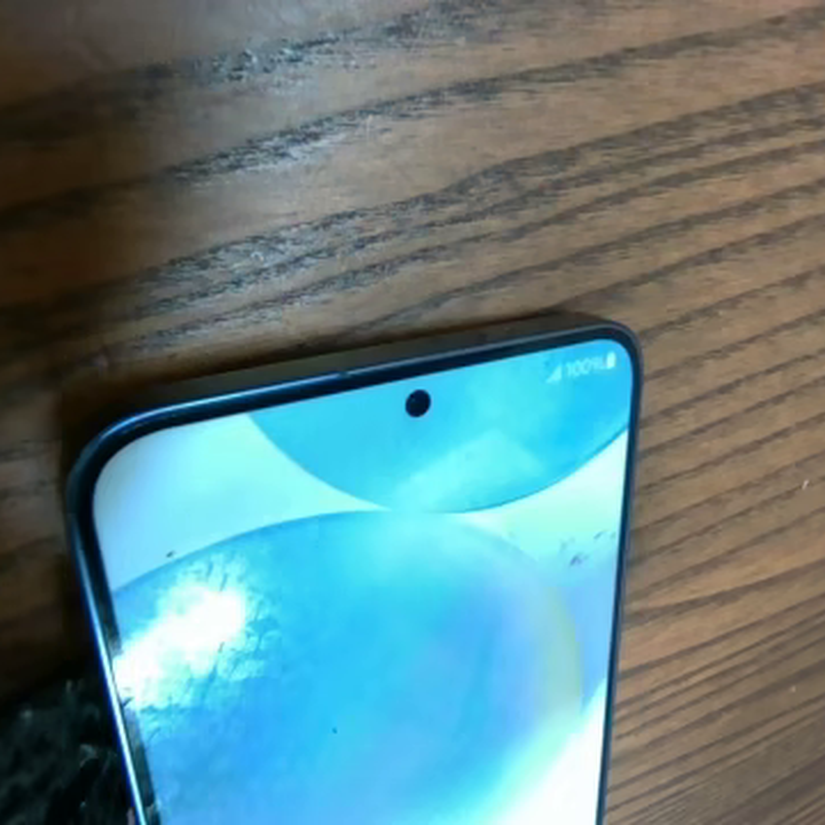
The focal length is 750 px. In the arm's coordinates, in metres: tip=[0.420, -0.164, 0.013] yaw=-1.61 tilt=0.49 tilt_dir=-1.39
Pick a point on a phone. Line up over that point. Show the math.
Phone: pixel (351, 507)
Where the gripper would land: (451, 616)
Gap right in the image ≈ -0.014 m
Gap up in the image ≈ 0.020 m
Image right, in the arm's axes = (cos(yaw), sin(yaw)) = (cos(-1.61), sin(-1.61)) = (-0.039, -0.999)
Image up, in the arm's axes = (-sin(yaw), cos(yaw)) = (0.999, -0.039)
Move = gap right * image right + gap up * image up = -0.014 * (-0.039, -0.999) + 0.020 * (0.999, -0.039) = (0.021, 0.013) m
New position = tip + move = (0.420, -0.164) + (0.021, 0.013) = (0.441, -0.151) m
Length of the move = sqrt(0.021^2 + 0.013^2) = 0.025 m
Lined up already (within 0.02 m)? 0.025 >= 0.02, so no
